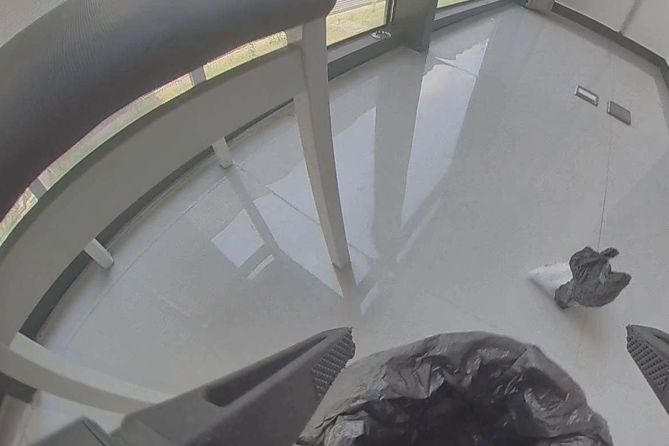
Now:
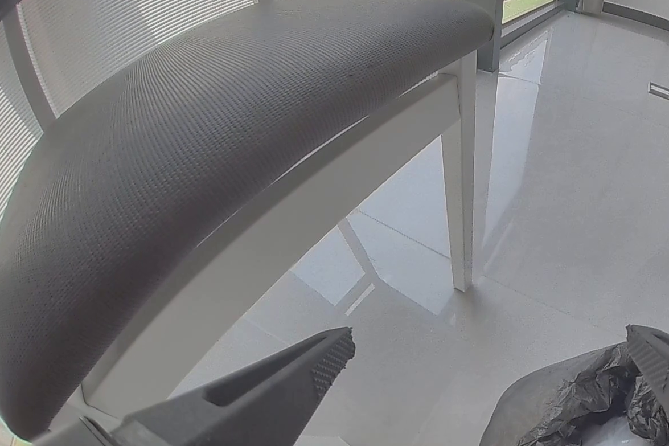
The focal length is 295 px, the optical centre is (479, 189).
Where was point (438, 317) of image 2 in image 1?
[313, 292]
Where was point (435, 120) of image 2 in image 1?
[274, 90]
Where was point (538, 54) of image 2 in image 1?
[479, 43]
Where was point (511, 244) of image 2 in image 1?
[398, 226]
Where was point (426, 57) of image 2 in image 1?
[235, 29]
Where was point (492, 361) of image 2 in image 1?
[361, 340]
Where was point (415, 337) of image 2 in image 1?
[288, 310]
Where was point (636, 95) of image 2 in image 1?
[562, 96]
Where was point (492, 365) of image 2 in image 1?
[361, 345]
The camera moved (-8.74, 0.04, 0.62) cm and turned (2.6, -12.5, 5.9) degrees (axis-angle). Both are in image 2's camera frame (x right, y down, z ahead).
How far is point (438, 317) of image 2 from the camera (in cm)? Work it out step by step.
Match in image 1: (313, 292)
Lens distortion: too large to triangulate
Depth by eye ≈ 47.2 cm
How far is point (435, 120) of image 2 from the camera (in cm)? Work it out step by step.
Match in image 1: (274, 90)
Lens distortion: too large to triangulate
Depth by eye ≈ 22.4 cm
